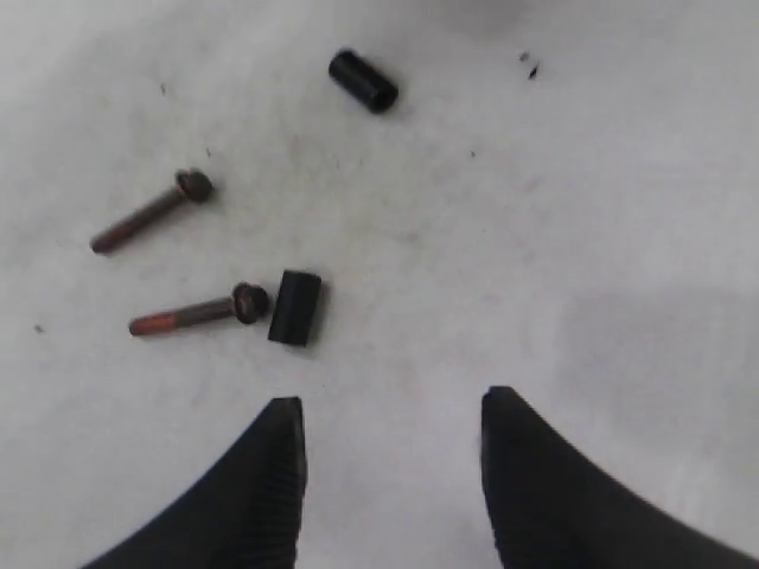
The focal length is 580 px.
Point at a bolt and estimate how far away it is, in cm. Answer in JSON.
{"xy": [193, 186], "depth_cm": 24.2}
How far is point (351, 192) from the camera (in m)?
0.23
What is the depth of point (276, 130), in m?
0.24
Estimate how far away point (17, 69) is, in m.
0.28
